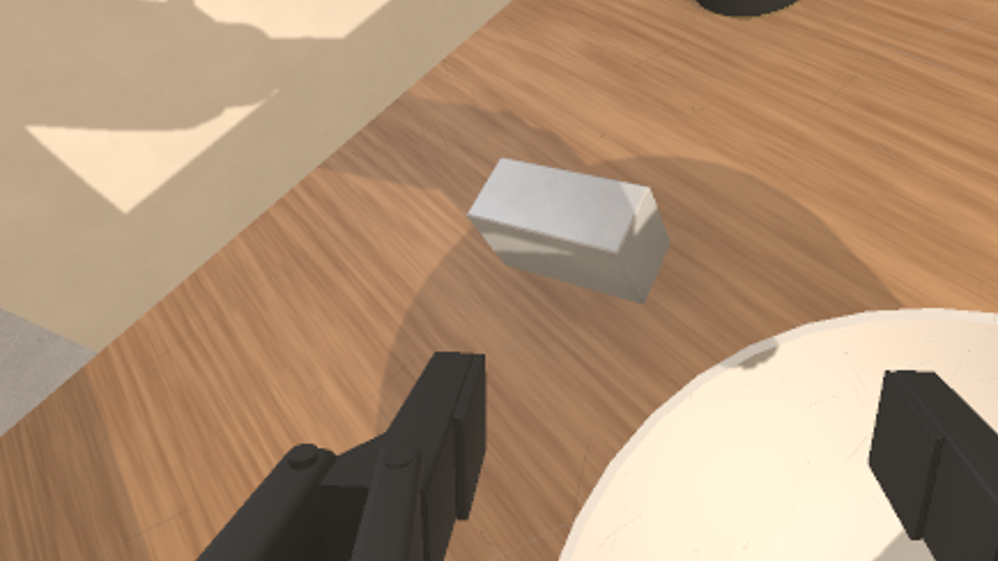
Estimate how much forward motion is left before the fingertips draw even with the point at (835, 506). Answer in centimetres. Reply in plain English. Estimated 5.1cm.
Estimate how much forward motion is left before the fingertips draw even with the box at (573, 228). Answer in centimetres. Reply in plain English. Estimated 12.8cm.
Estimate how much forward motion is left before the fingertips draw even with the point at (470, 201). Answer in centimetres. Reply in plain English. Estimated 21.2cm.
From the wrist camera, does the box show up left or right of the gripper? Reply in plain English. Left, no doubt.
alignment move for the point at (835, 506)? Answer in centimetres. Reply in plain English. Shift 5.7cm right and 6.9cm down.
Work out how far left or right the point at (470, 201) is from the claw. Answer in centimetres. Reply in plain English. Best guess: 8.5cm left.
